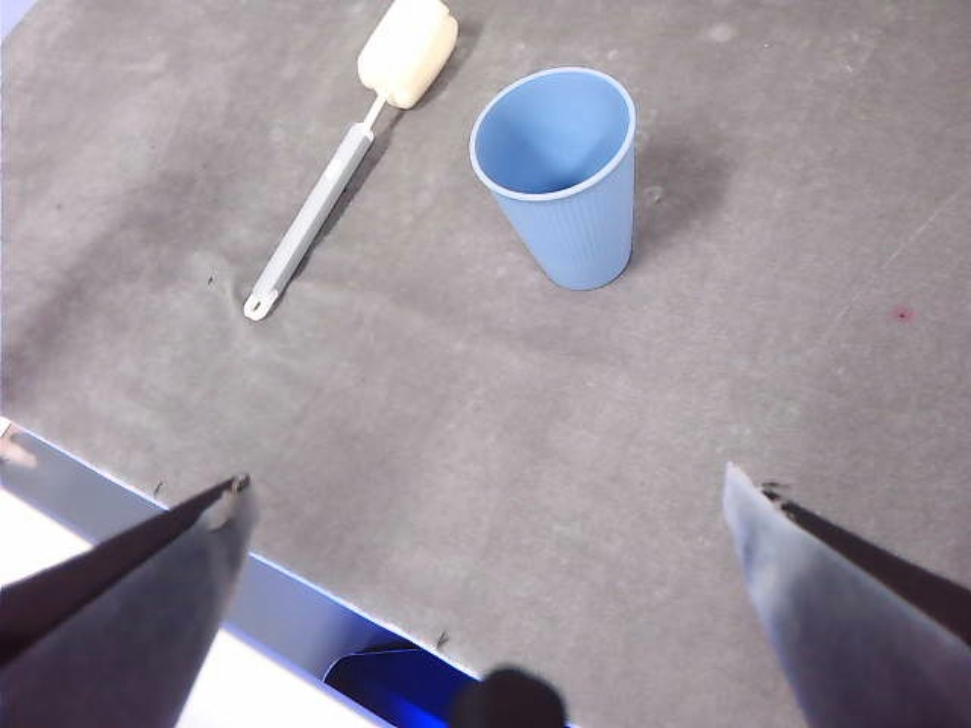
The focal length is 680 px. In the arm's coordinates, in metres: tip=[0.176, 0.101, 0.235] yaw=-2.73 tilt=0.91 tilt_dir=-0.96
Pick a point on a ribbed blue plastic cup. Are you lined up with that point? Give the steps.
Ribbed blue plastic cup: pixel (551, 144)
Going straight down, the gripper lands at: (612, 647)
Gap right in the picture ≈ -0.008 m
Gap up in the picture ≈ 0.257 m
Picture right, in the arm's axes = (cos(yaw), sin(yaw)) = (cos(-2.73), sin(-2.73)) = (-0.916, -0.400)
Picture up, in the arm's axes = (-sin(yaw), cos(yaw)) = (0.400, -0.916)
Move = gap right × picture right + gap up × picture up = -0.008 × (-0.916, -0.400) + 0.257 × (0.400, -0.916) = (0.110, -0.232) m
Goal = tip + move = (0.176, 0.101) + (0.110, -0.232) = (0.286, -0.131) m
Distance to move = √(0.110² + (-0.232)²) = 0.257 m
Lined up (within 0.02 m)? 0.257 ≥ 0.02, so no
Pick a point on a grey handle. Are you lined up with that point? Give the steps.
Grey handle: pixel (358, 137)
Going straight down, the gripper lands at: (612, 647)
Gap right in the picture ≈ -0.159 m
Gap up in the picture ≈ 0.351 m
Picture right, in the arm's axes = (cos(yaw), sin(yaw)) = (cos(-2.73), sin(-2.73)) = (-0.916, -0.400)
Picture up, in the arm's axes = (-sin(yaw), cos(yaw)) = (0.400, -0.916)
Move = gap right × picture right + gap up × picture up = -0.159 × (-0.916, -0.400) + 0.351 × (0.400, -0.916) = (0.286, -0.258) m
Goal = tip + move = (0.176, 0.101) + (0.286, -0.258) = (0.462, -0.157) m
Distance to move = √(0.286² + (-0.258)²) = 0.385 m
Lined up (within 0.02 m)? 0.385 ≥ 0.02, so no
